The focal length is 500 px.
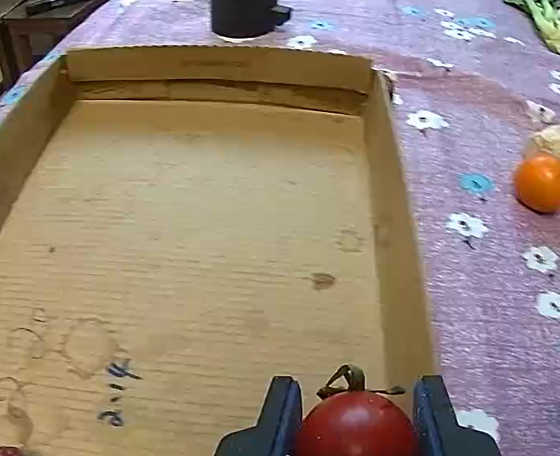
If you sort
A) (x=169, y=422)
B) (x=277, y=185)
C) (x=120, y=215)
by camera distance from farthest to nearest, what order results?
(x=277, y=185) → (x=120, y=215) → (x=169, y=422)

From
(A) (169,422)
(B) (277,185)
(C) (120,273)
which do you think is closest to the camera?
(A) (169,422)

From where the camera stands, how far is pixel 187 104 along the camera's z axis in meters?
0.309

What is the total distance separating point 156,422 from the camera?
6.62 inches

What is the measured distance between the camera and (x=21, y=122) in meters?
0.251

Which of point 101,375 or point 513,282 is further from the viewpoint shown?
point 513,282

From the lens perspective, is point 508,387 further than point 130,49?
No

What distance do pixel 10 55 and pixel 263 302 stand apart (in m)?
1.395

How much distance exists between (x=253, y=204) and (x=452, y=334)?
0.378 ft

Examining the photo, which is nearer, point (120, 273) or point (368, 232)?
point (120, 273)

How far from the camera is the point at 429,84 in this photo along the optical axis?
0.342 m

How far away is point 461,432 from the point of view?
89mm

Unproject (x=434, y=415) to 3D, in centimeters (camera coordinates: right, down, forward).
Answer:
(3.2, 3.9, 9.5)

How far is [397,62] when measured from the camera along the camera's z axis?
353mm

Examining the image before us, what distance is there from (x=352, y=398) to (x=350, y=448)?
12 mm

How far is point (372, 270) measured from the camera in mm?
225

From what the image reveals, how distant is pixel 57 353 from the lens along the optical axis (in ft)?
0.607

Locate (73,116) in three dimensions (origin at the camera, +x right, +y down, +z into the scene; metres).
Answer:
(-0.136, -0.073, 0.299)

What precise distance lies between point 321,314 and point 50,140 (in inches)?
7.84

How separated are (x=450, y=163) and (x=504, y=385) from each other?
0.145 m

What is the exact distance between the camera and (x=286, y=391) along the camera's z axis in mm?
111

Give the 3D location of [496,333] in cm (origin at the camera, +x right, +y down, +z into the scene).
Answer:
(9.6, 4.6, 20.2)

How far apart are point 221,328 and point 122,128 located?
0.154m
